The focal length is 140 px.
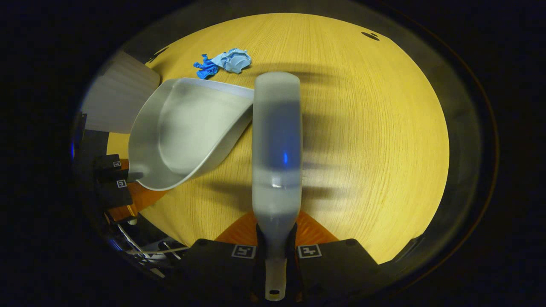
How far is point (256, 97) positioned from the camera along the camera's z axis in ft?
0.275

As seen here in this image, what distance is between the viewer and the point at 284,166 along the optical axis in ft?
0.268

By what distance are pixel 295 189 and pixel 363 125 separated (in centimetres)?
12.1

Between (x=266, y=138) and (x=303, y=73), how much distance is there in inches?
5.30

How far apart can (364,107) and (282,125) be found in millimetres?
127

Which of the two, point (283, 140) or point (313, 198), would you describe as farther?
point (313, 198)

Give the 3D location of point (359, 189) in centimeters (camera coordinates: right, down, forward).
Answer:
(9.7, 4.3, 12.9)

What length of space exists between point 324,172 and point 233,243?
11.4 cm

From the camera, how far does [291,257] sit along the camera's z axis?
0.060 metres

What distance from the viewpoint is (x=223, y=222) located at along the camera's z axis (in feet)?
0.553

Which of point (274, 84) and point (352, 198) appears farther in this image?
point (352, 198)

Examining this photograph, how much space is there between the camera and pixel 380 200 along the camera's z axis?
0.407ft

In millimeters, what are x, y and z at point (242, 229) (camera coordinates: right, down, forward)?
(-25, 64, 90)

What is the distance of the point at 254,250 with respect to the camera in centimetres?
6.1

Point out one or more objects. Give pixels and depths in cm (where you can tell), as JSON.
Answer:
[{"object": "desktop", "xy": [375, 127], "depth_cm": 12.8}, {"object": "dustpan", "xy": [187, 132]}, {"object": "paper balls", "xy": [226, 63], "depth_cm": 13.7}, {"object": "small grey broom", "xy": [277, 149], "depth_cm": 8.1}, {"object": "bin", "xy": [120, 102]}]

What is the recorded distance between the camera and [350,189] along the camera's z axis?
0.131 m

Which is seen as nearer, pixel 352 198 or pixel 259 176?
pixel 259 176

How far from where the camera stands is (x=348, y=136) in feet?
0.439
